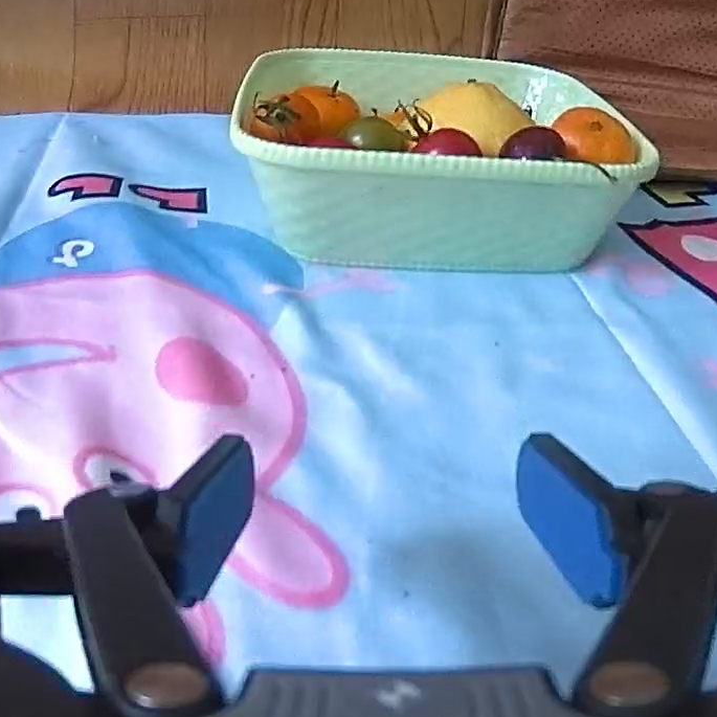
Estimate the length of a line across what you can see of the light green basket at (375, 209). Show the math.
Physical size ≈ 15.4 cm
Edges: (243, 154), (655, 170)
Size in the image = √((655 − 243)² + (170 − 154)²) = 412 px
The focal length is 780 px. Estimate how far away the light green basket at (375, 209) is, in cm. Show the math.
Depth = focal length × physical size / size in the image = 780 × 15.4 / 412 = 29.2 cm
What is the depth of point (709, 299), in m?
0.309
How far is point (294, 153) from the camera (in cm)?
26.6
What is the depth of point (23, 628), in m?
0.150
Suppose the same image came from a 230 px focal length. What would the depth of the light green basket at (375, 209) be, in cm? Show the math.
Depth = focal length × physical size / size in the image = 230 × 15.4 / 412 = 8.6 cm
